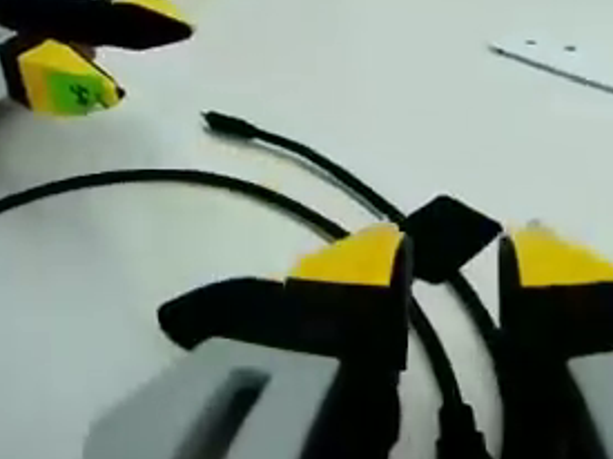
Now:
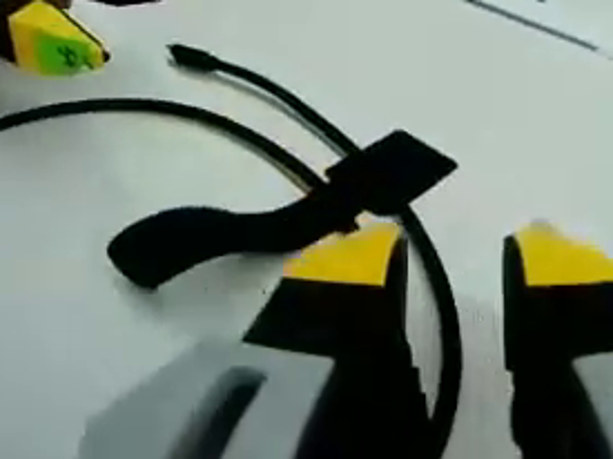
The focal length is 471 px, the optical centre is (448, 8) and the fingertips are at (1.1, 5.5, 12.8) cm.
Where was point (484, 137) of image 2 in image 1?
[525, 195]
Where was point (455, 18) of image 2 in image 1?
[484, 72]
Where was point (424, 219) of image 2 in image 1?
[473, 281]
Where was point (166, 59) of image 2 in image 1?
[200, 125]
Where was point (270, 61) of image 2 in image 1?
[308, 130]
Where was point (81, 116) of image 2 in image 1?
[119, 186]
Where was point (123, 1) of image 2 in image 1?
[144, 44]
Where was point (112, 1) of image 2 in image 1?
[132, 45]
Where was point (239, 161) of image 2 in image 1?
[284, 230]
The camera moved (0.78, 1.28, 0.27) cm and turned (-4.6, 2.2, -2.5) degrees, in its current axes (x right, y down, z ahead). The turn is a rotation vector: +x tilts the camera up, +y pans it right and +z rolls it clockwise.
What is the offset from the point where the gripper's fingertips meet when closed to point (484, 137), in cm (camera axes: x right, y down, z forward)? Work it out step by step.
Match in image 1: (525, 195)
Lens distortion: too large to triangulate
Depth by eye ~ 21.1 cm
Right of the camera = (x - centre x) * depth / focal length = (484 - 448) * 21.1 / 471 = 1.6 cm
Down from the camera = (y - centre y) * depth / focal length = (137 - 8) * 21.1 / 471 = 5.8 cm
Offset = (right, down, depth) - fingertips = (1.6, 5.8, 21.1) - (1.1, 5.5, 12.8) = (0.5, 0.3, 8.3) cm
Between the fingers? no
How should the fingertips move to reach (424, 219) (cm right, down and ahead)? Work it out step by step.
Match in image 1: (473, 281)
Lens distortion: too large to triangulate
Depth by eye ~ 15.8 cm
Right of the camera ~ -0.9 cm
Down from the camera ~ 7.6 cm
Offset = (right, down, depth) - fingertips = (-0.9, 7.6, 15.8) - (1.1, 5.5, 12.8) = (-2.0, 2.1, 3.0) cm
Between the fingers? no
